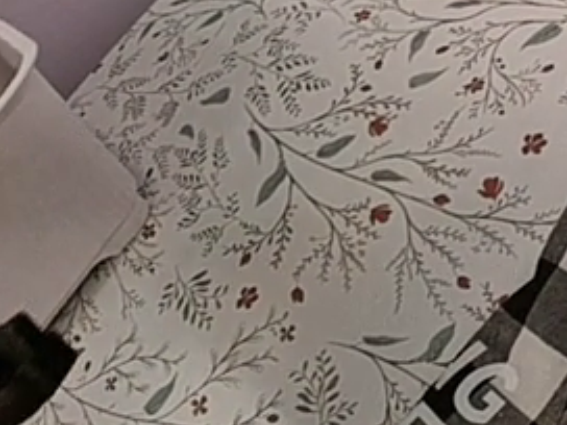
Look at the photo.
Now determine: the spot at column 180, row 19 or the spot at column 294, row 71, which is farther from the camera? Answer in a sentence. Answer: Of the spot at column 180, row 19 and the spot at column 294, row 71, the more remote from the camera is the spot at column 180, row 19.
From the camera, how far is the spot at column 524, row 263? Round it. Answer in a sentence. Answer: The depth of the spot at column 524, row 263 is 0.38 m.
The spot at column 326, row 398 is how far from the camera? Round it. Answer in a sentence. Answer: The spot at column 326, row 398 has a depth from the camera of 0.41 m.
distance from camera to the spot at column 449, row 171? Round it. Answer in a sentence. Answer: From where the picture was taken, the spot at column 449, row 171 is about 0.45 m away.
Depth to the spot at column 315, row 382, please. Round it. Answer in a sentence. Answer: The depth of the spot at column 315, row 382 is 0.41 m.
